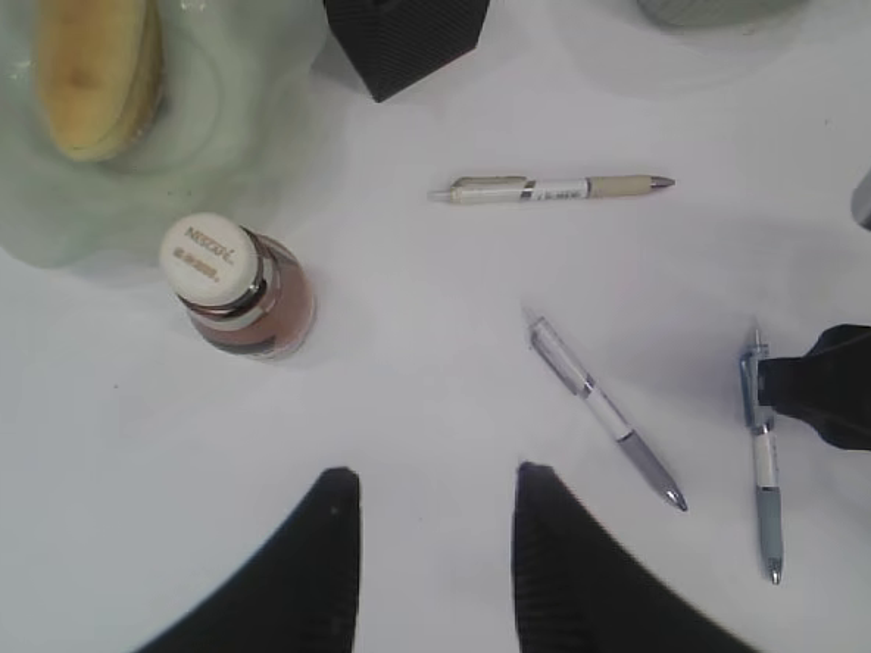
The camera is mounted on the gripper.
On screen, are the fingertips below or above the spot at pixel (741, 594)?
Above.
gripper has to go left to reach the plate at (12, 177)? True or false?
True.
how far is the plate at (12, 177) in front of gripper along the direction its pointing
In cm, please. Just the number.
28.7
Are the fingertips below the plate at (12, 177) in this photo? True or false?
True.
